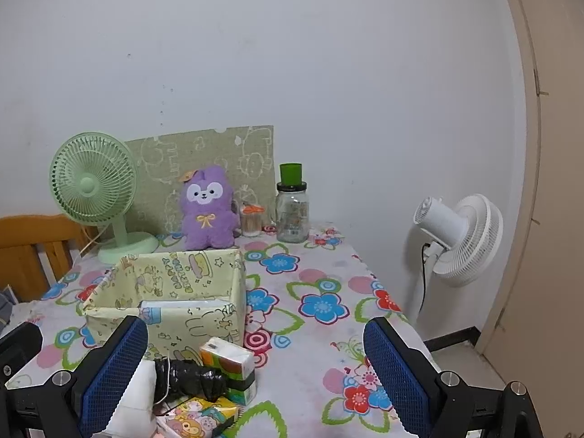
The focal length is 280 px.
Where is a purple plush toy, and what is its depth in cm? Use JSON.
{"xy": [210, 220], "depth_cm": 65.8}
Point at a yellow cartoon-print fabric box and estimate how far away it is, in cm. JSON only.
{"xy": [175, 278], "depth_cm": 44.0}
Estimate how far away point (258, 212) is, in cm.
68.6
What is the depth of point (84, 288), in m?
0.53
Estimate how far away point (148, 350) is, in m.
0.31
